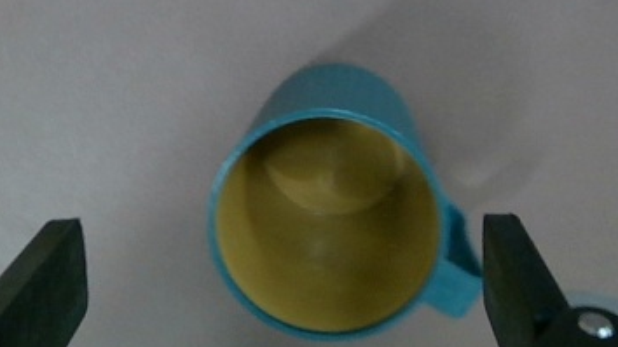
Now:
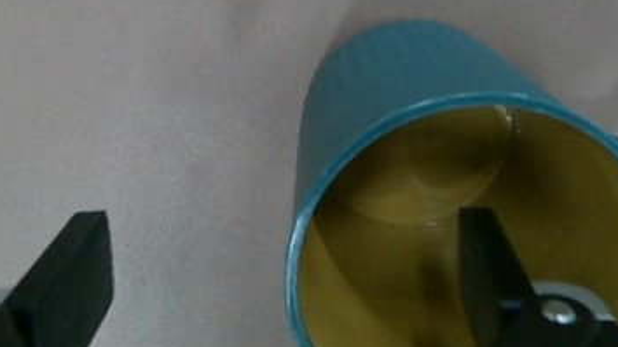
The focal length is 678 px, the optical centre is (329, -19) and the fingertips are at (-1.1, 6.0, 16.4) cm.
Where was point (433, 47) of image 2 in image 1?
[372, 93]
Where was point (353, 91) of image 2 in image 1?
[309, 92]
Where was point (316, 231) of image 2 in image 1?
[243, 172]
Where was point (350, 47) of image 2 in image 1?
[321, 68]
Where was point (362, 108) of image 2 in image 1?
[309, 102]
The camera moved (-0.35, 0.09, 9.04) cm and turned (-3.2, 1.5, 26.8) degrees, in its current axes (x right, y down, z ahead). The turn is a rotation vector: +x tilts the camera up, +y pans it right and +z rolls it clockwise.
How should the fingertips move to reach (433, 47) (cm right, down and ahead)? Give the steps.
Match in image 1: (372, 93)
Lens distortion: small
With the camera's turn undone = (372, 93) rotated by (3.2, -1.5, -26.8) degrees = (391, 29)
Shift in x = 391 - 433 = -42 px
Pixels from centre = 391 - 329 = 62 px
Depth = (focal length × move right - pixels from centre × move ahead) / shift = (678 × (-0.35) - 62 × 9.04) / (-42) = (-237.3 - 560.48) / (-42) = -797.78 / (-42) = 19.0 cm
Right of the camera = (x - centre x) × depth / focal length = (433 - 329) × 19.0 / 678 = 2.9 cm
Down from the camera = (y - centre y) × depth / focal length = (47 - (-19)) × 19.0 / 678 = 1.8 cm
From the fingertips = (right, down, depth) - fingertips = (2.9, 1.8, 19.0) - (-1.1, 6.0, 16.4) = (4.0, -4.2, 2.6) cm
Would closing now pinch that exact spot? no
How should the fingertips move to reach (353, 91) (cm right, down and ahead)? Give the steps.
Match in image 1: (309, 92)
Lens distortion: small
With the camera's turn undone = (309, 92) rotated by (3.2, -1.5, -26.8) degrees = (335, 56)
Shift in y = 56 - 91 = -35 px
Pixels from centre = 56 - (-19) = 75 px
Depth = (focal length × move down - pixels from centre × move ahead) / shift = (678 × 0.09 - 75 × 9.04) / (-35) = (61.02 - 678) / (-35) = -616.98 / (-35) = 17.6 cm
Right of the camera = (x - centre x) × depth / focal length = (353 - 329) × 17.6 / 678 = 0.6 cm
Down from the camera = (y - centre y) × depth / focal length = (91 - (-19)) × 17.6 / 678 = 2.9 cm
From the fingertips = (right, down, depth) - fingertips = (0.6, 2.9, 17.6) - (-1.1, 6.0, 16.4) = (1.7, -3.1, 1.2) cm
Would closing now pinch that exact spot? no
